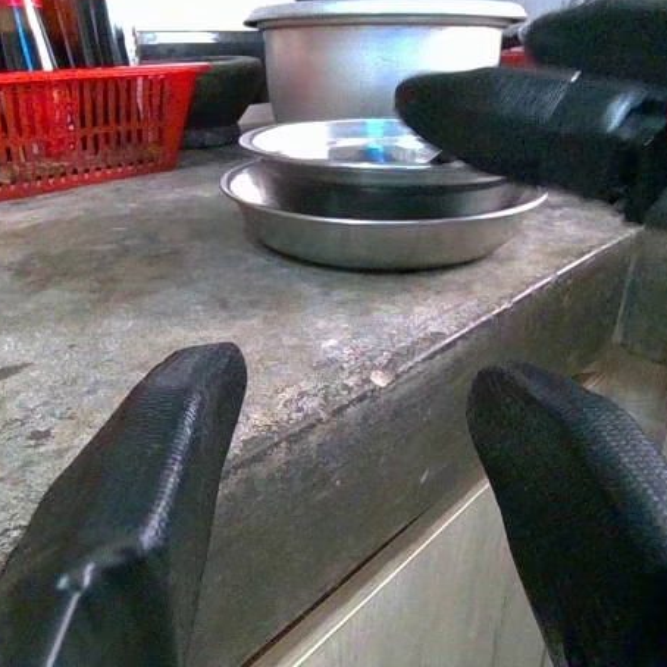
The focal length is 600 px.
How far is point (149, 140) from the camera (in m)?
0.502
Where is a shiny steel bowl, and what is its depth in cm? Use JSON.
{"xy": [448, 229], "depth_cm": 26.3}
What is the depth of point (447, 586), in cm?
29.7
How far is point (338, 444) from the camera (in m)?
0.189
